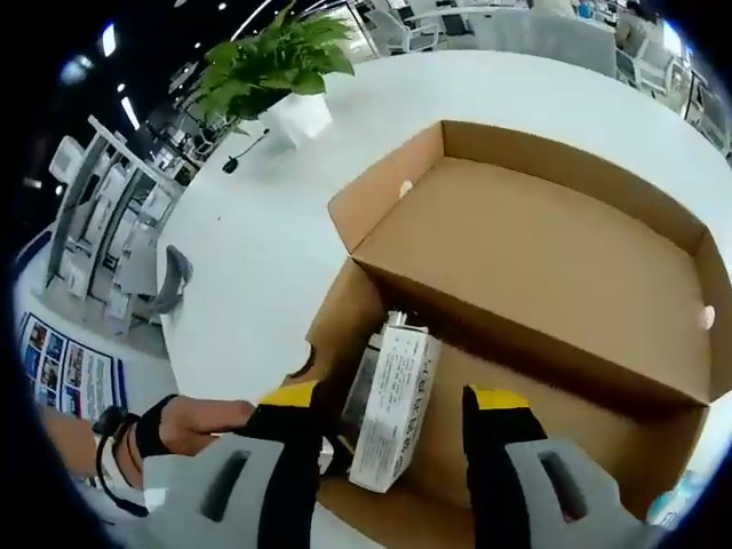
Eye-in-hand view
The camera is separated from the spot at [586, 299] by 9.5 cm.
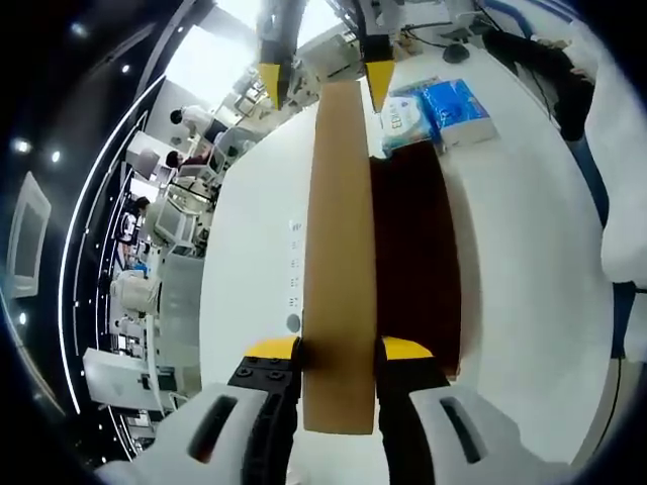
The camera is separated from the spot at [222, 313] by 59.4 cm.
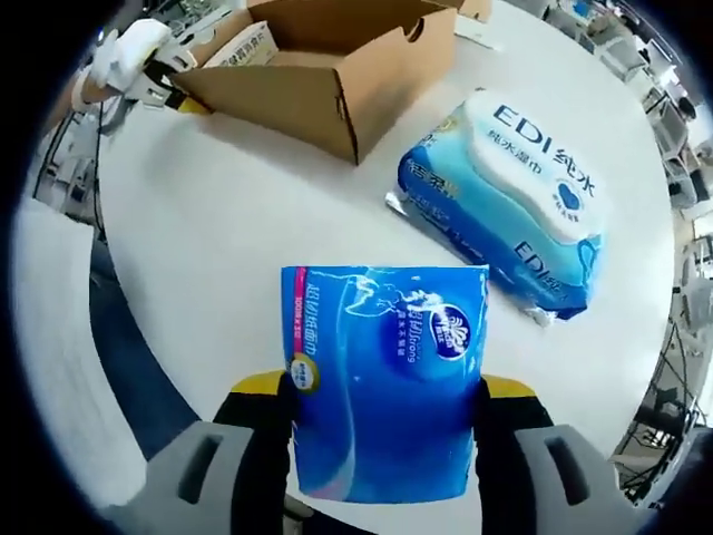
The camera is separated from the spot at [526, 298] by 13.9 cm.
